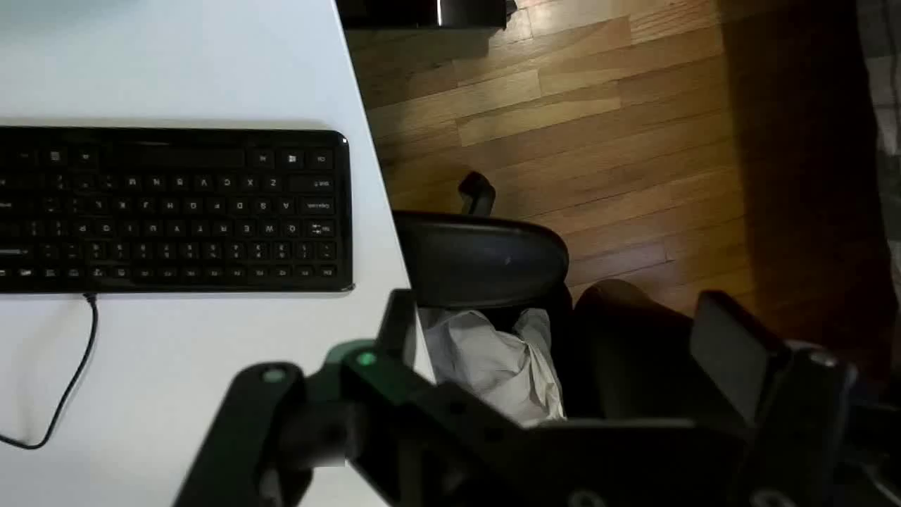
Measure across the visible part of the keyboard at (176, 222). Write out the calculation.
Physical size ≈ 13.5 cm
Edge pixels: (176, 129), (176, 291)
Apparent size = 291 - 129 = 162 px
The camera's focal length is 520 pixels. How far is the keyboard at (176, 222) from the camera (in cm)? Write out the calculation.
Distance from the camera = focal length × physical size / apparent size = 520 × 13.5 / 162 = 43.3 cm
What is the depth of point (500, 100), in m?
1.132
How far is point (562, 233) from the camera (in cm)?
120.6
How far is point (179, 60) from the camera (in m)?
0.425
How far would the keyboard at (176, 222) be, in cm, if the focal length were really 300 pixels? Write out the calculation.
Distance from the camera = focal length × physical size / apparent size = 300 × 13.5 / 162 = 25.0 cm
